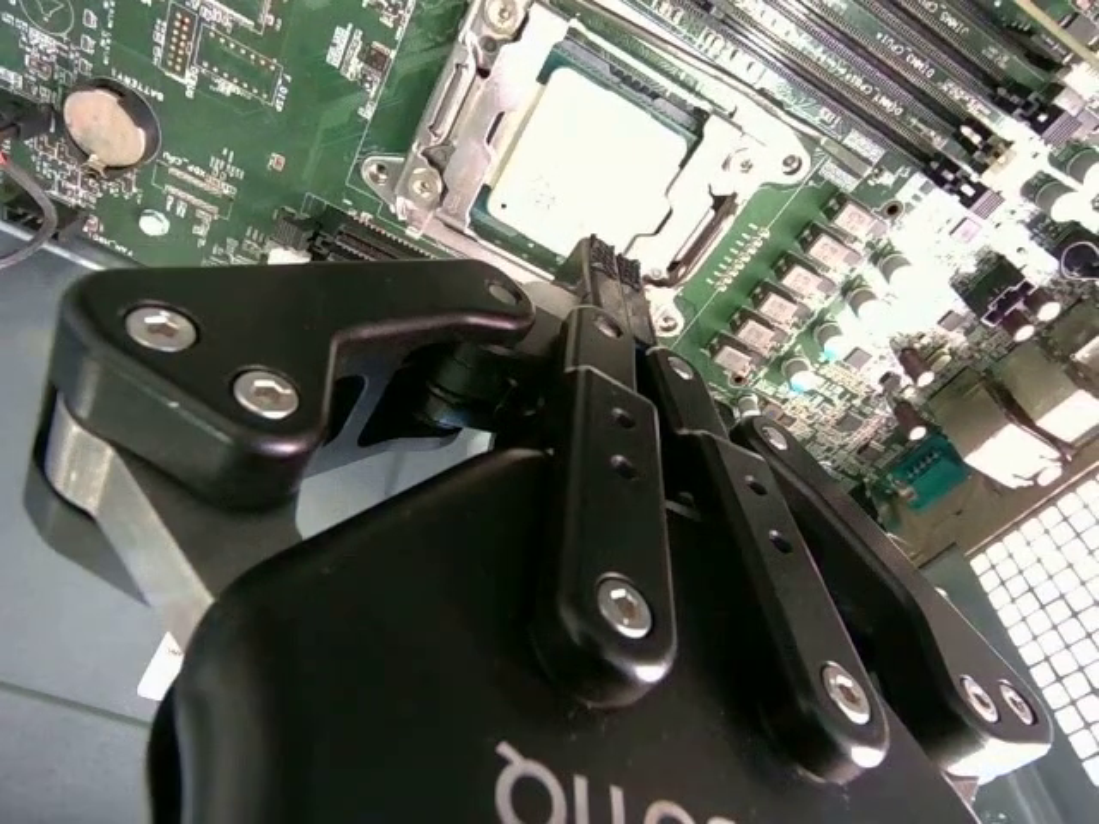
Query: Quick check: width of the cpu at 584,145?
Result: 4.4 centimetres.
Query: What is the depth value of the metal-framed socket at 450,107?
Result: 16.8 centimetres.
